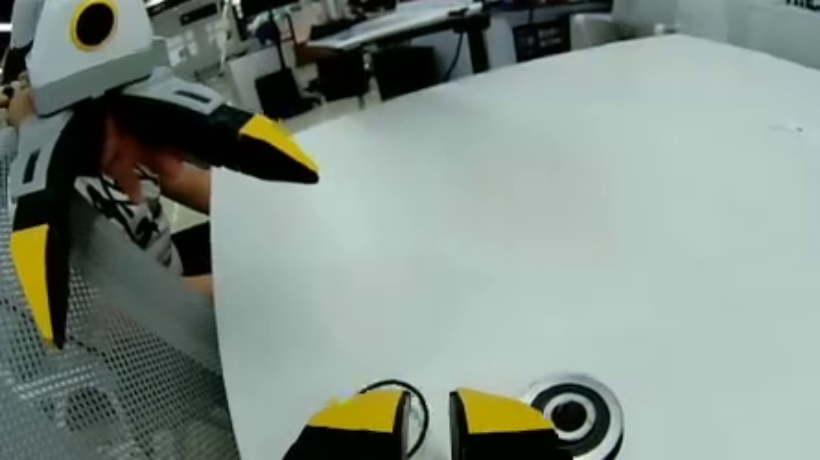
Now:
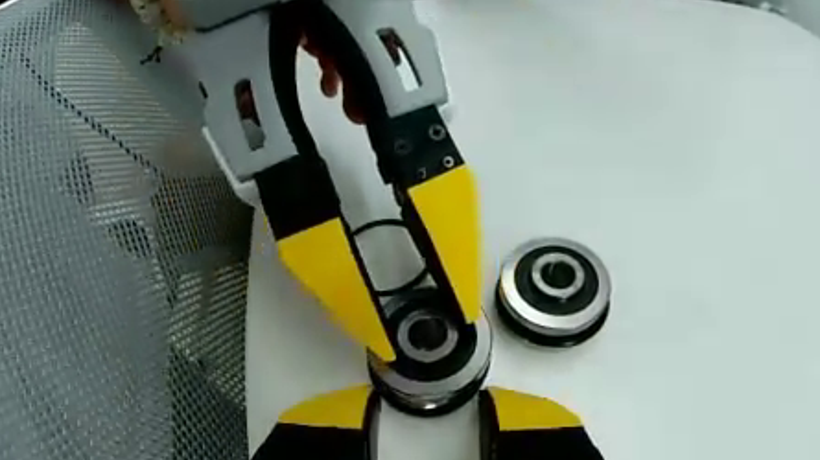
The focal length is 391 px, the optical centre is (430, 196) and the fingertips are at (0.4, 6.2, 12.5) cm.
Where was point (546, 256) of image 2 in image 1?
[555, 399]
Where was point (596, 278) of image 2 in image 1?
[606, 411]
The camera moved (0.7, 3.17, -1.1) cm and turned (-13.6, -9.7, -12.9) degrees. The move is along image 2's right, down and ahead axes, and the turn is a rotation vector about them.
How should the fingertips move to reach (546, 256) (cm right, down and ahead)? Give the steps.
Same point in image 1: (555, 399)
Lens distortion: too large to triangulate
Depth by eye ≈ 14.0 cm
Right of the camera ≈ 4.3 cm
Down from the camera ≈ 2.2 cm
From the fingertips = (right, down, depth) - fingertips = (4.3, 2.2, 14.0) - (0.4, 6.2, 12.5) = (3.9, -4.0, 1.5) cm
If I closed now, would that point be between the fingertips? no
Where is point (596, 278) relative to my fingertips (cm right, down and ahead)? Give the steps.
Same point in image 1: (606, 411)
Lens distortion: too large to triangulate
Depth by eye ≈ 13.3 cm
Right of the camera ≈ 6.1 cm
Down from the camera ≈ 3.0 cm
From the fingertips = (right, down, depth) - fingertips = (6.1, 3.0, 13.3) - (0.4, 6.2, 12.5) = (5.7, -3.2, 0.8) cm
If I closed now, would that point be between the fingertips? no
